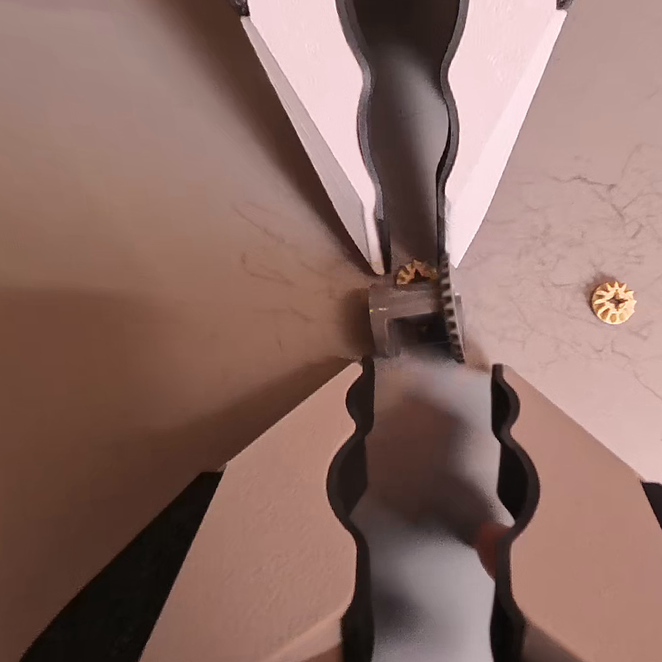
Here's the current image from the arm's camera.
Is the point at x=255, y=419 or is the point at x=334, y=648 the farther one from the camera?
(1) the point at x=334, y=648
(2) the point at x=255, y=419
(2) the point at x=255, y=419
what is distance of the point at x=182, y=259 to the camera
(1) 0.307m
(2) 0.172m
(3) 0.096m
(2) 0.172m
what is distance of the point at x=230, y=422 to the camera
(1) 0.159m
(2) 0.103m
(1) 0.159m
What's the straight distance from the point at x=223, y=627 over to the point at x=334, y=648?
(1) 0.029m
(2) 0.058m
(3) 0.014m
(3) 0.014m
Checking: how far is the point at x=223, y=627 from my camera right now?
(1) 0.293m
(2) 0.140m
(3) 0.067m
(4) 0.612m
(3) 0.067m
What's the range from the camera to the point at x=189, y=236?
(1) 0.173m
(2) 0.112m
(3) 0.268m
(1) 0.173m
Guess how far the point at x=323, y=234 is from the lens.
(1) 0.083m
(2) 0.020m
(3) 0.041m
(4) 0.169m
(4) 0.169m
